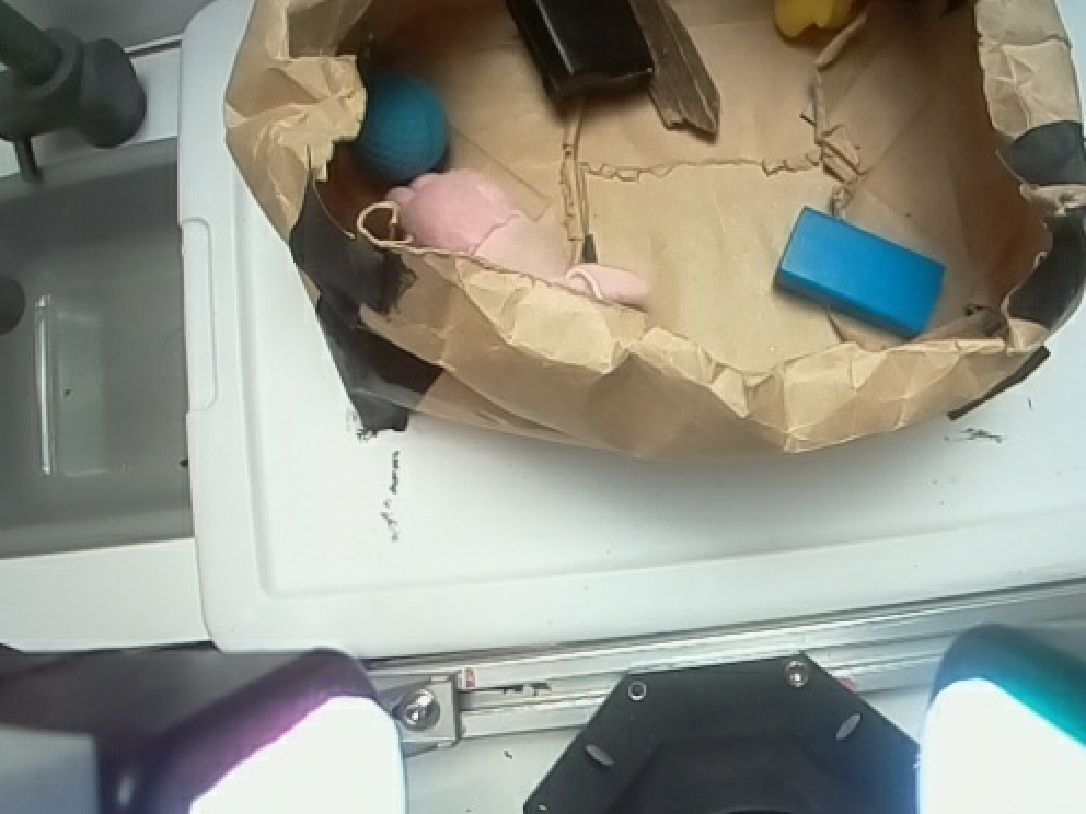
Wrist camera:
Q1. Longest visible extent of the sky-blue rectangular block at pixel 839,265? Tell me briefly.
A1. Around 61 mm, longest side.

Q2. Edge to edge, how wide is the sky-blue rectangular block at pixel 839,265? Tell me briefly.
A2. Close to 32 mm.

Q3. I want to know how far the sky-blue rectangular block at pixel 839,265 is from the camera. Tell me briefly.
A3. Estimated at 280 mm.

